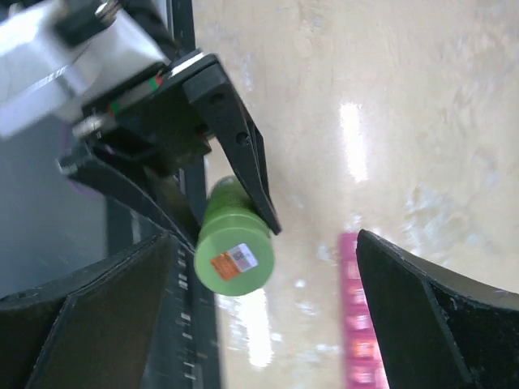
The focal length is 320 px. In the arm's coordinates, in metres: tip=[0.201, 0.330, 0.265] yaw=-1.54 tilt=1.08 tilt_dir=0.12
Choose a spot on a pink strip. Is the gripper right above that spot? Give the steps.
Pink strip: pixel (362, 361)
Spot straight below the gripper: (298, 253)
Error right in the picture ≈ 0.069 m
Error up in the picture ≈ -0.117 m
Picture right, in the arm's axes = (cos(yaw), sin(yaw)) = (cos(-1.54), sin(-1.54)) = (0.031, -1.000)
Picture up, in the arm's axes = (-sin(yaw), cos(yaw)) = (1.000, 0.031)
Move = error right × picture right + error up × picture up = 0.069 × (0.031, -1.000) + (-0.117) × (1.000, 0.031) = (-0.115, -0.073) m
New position = tip + move = (0.201, 0.330) + (-0.115, -0.073) = (0.086, 0.257) m
Length of the move = √((-0.115)² + (-0.073)²) = 0.136 m
Lined up (within 0.02 m)? 0.136 ≥ 0.02, so no
